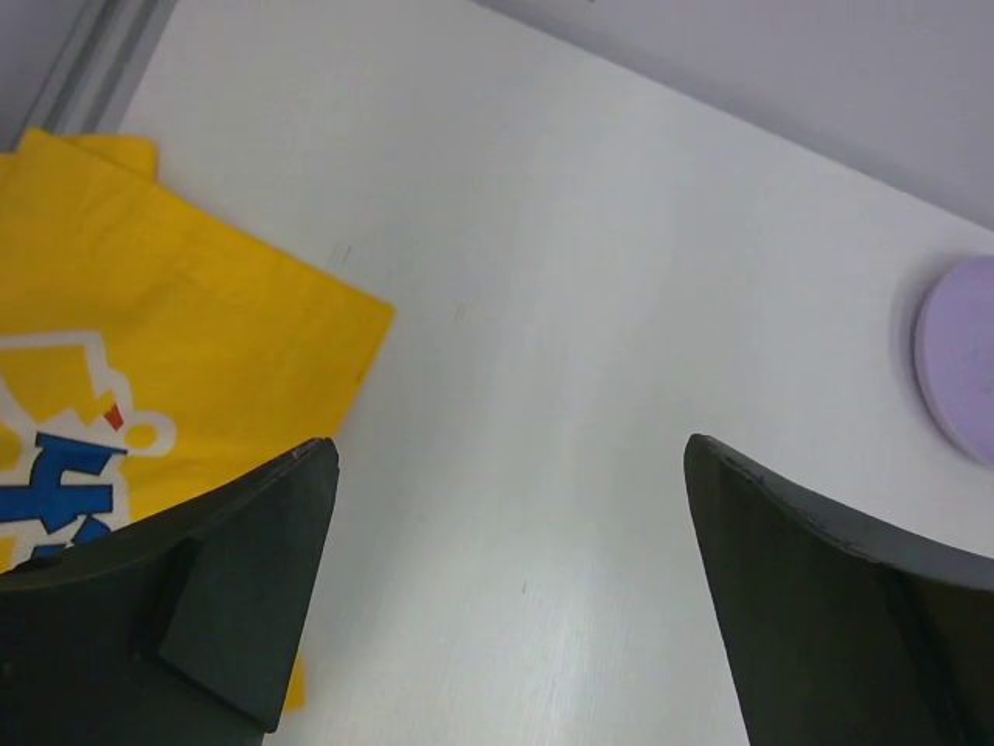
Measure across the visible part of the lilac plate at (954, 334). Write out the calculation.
Physical span ≈ 15.6 cm
Edge pixels: (954, 268), (954, 442)
Span in pixels = 442 − 268 = 174 px
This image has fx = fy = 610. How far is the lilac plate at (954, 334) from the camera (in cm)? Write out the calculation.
Depth = focal length × physical span ÷ span in pixels = 610 × 15.6 ÷ 174 = 54.7 cm
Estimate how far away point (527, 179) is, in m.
0.468
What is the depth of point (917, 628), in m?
0.064
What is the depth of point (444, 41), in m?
0.471
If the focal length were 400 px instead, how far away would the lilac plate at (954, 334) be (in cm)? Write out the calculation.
Depth = focal length × physical span ÷ span in pixels = 400 × 15.6 ÷ 174 = 35.9 cm
